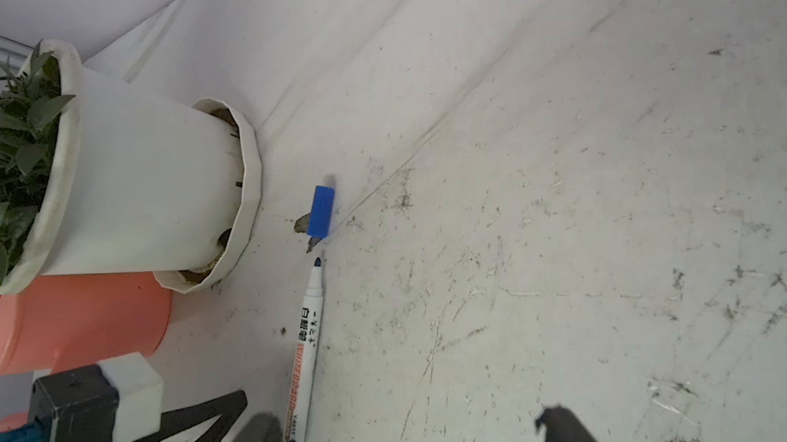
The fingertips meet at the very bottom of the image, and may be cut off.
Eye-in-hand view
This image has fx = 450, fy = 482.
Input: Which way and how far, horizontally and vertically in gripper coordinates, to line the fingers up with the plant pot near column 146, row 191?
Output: Left 0.183 m, down 0.061 m
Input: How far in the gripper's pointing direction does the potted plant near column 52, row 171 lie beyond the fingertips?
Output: 0.174 m
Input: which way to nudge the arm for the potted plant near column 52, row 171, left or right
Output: Left
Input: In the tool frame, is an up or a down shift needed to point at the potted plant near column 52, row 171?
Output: Down
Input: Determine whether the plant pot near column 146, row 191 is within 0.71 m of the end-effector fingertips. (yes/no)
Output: Yes
